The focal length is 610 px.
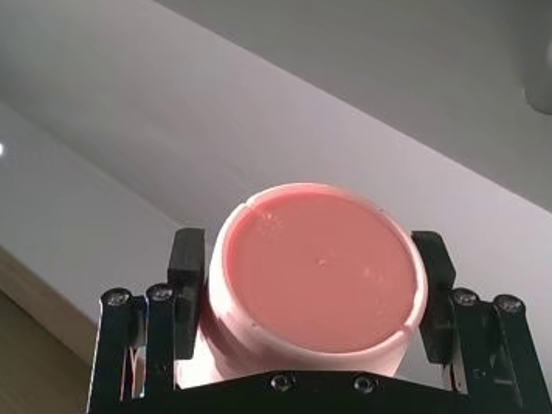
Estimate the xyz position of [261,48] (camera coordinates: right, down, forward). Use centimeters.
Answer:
(-1.8, -18.8, 71.7)

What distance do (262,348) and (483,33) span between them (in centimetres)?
70.5

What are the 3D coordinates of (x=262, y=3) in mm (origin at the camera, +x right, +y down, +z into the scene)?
(-17, -261, 770)

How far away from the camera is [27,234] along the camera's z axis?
1.151 meters

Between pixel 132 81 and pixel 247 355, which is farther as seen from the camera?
pixel 132 81

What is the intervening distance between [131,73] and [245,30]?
0.256m

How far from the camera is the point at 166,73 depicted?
2.801 ft

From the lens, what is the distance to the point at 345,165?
734 millimetres

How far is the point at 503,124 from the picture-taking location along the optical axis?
65.1cm

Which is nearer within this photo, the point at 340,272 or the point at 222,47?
the point at 340,272

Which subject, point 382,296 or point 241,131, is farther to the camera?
point 241,131

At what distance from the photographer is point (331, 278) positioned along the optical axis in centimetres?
15.2

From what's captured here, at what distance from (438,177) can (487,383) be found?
528 millimetres

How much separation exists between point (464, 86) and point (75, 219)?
0.783m

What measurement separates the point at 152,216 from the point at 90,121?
0.212m

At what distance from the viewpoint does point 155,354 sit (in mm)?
133

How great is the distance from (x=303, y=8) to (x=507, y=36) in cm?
25.5

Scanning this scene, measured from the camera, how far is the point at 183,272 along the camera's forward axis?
0.157 metres

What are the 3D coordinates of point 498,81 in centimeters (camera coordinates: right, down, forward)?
(25.3, -14.4, 69.3)

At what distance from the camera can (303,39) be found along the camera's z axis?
72.9 centimetres

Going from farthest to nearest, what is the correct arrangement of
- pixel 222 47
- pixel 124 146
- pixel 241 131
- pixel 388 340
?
pixel 124 146 → pixel 241 131 → pixel 222 47 → pixel 388 340

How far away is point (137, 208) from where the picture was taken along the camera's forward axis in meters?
1.176

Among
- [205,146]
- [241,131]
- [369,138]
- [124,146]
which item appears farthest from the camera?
[124,146]
